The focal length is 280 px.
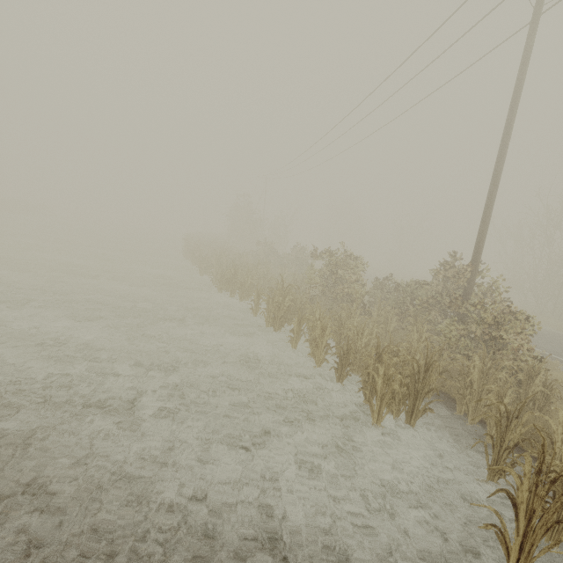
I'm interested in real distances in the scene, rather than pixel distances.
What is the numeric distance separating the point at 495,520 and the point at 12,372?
9.27 m

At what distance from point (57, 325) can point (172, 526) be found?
7442mm

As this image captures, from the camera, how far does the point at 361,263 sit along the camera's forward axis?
13164 millimetres

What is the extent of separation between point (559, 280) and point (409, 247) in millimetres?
31782

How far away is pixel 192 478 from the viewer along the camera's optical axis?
13.8 feet

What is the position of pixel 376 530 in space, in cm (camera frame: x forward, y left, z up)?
(392, -132, -347)

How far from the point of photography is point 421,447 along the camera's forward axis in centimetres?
576

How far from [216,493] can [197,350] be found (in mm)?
4729

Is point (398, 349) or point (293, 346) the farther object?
point (293, 346)

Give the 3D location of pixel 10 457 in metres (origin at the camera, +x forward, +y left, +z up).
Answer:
(4.03, 3.87, -2.52)

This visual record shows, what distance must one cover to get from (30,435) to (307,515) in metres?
4.44

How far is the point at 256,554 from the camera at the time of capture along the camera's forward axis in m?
3.37

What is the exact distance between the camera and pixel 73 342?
7582 mm

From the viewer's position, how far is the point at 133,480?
158 inches

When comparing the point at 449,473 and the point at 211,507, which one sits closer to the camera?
the point at 211,507

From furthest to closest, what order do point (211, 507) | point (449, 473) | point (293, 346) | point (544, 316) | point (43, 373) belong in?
point (544, 316) → point (293, 346) → point (43, 373) → point (449, 473) → point (211, 507)

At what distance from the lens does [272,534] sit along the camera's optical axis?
3.62 meters

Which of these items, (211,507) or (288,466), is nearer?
(211,507)

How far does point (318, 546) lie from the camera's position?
11.7 feet

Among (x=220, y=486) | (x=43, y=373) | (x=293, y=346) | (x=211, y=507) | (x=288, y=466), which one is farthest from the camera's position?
(x=293, y=346)

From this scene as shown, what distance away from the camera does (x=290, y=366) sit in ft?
27.6

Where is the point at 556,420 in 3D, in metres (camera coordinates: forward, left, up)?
(6.10, -5.96, -3.00)

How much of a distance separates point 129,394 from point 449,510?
240 inches
